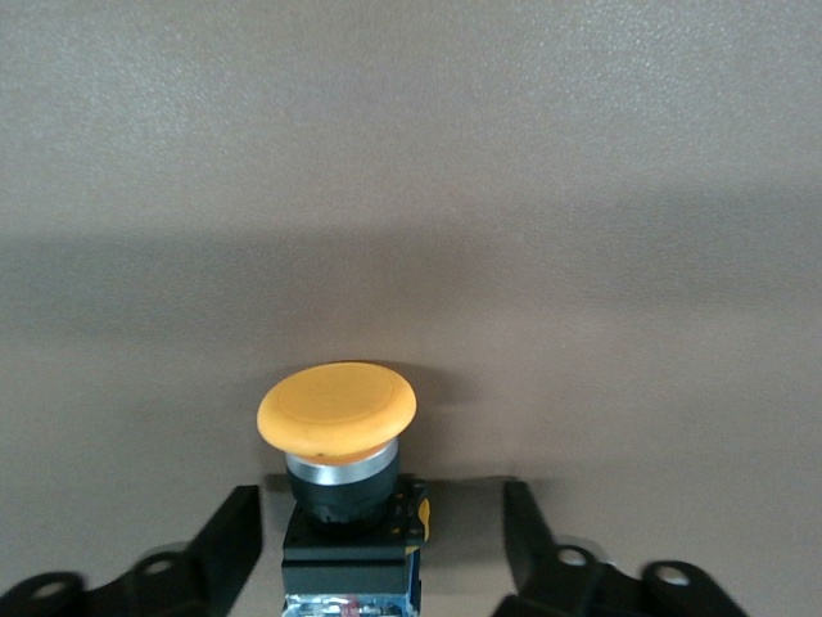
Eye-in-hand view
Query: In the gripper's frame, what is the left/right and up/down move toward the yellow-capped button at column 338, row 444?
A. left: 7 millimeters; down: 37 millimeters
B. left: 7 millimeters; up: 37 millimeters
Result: B. left: 7 millimeters; up: 37 millimeters
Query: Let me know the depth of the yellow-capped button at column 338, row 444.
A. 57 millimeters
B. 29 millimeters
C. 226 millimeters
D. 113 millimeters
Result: D. 113 millimeters
